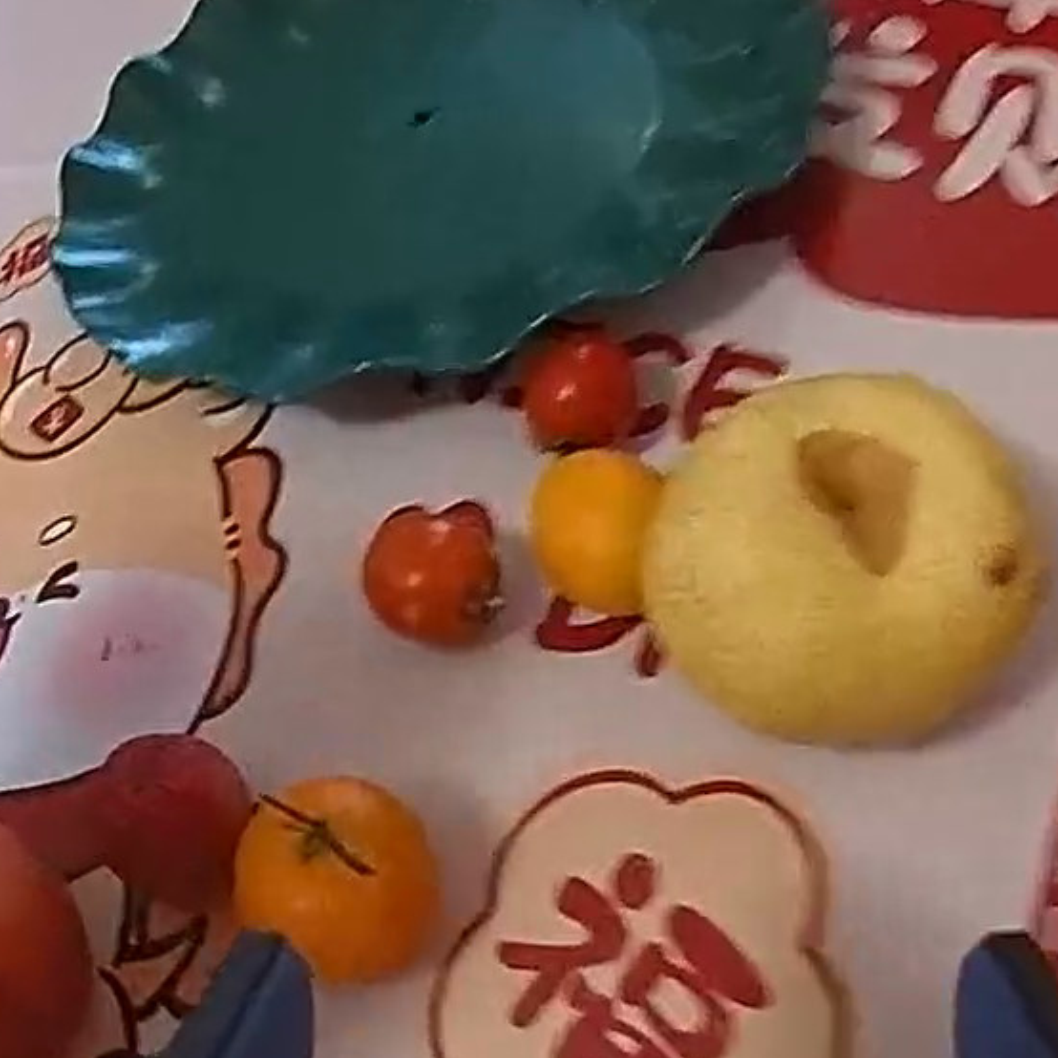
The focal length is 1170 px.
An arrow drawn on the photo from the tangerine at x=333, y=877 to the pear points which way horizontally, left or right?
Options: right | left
right
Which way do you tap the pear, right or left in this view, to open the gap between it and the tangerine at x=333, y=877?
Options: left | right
right
